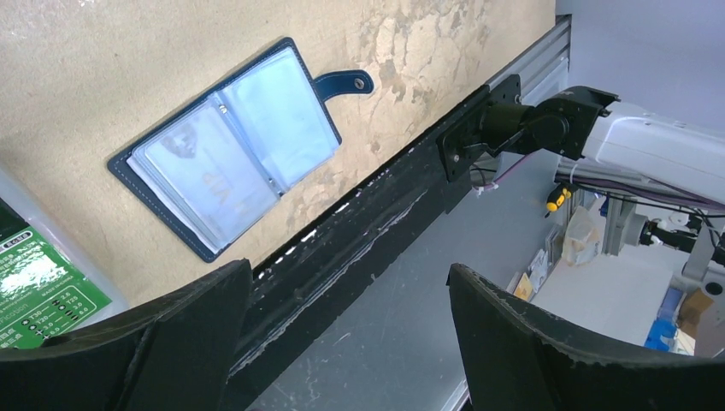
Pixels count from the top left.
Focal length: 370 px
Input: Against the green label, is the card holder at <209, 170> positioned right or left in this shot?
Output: Right.
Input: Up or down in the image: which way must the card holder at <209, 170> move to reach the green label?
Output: Down.
